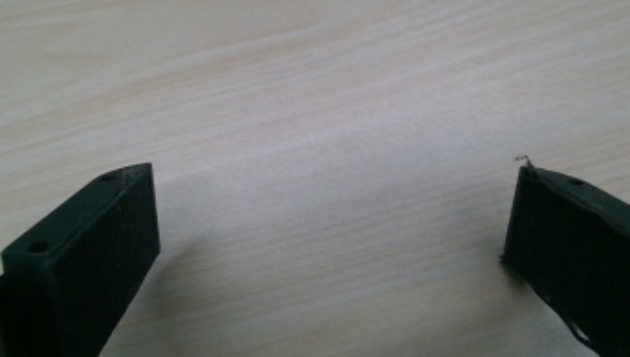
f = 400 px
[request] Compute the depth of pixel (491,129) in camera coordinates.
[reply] 12.0 cm
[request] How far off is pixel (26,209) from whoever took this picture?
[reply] 11.5 cm
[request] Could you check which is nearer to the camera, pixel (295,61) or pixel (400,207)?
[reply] pixel (400,207)
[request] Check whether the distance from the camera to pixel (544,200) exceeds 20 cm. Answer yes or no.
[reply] no
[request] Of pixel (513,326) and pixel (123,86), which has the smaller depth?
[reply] pixel (513,326)
